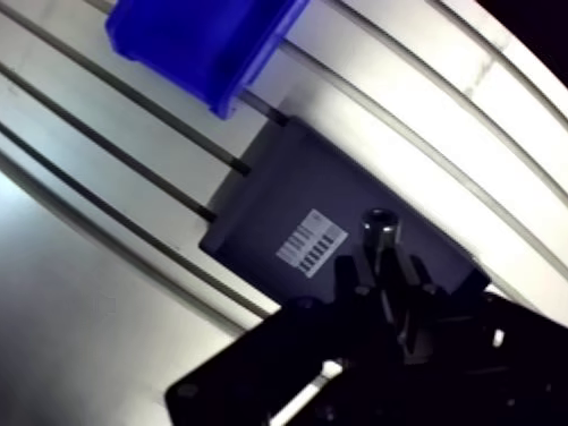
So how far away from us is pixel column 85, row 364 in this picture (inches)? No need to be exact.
It's roughly 16 inches from the lens.
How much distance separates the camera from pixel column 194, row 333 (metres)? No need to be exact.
About 0.38 metres.
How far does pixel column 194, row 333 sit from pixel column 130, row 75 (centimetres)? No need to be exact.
23 centimetres or so.
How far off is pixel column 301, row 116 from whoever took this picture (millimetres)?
Close to 332 millimetres.
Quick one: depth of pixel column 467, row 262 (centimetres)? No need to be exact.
Pixel column 467, row 262 sits about 35 centimetres away.
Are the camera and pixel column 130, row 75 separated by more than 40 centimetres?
No
